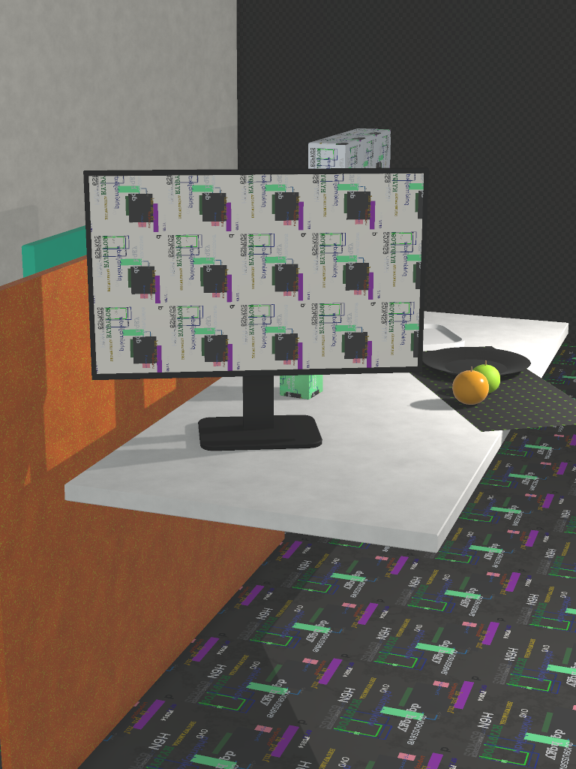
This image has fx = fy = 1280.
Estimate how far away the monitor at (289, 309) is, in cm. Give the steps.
True size: about 59.9 cm
Endpoints: (89, 311), (424, 308)
Size in pixels = sqrt((424 - 89)^2 + (311 - 308)^2) = 335 px
Depth = focal length * true size / size in pixels = 1280 * 59.9 / 335 = 228.9 cm
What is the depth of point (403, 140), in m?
6.01
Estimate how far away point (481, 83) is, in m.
5.74
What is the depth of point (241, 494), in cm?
207.5
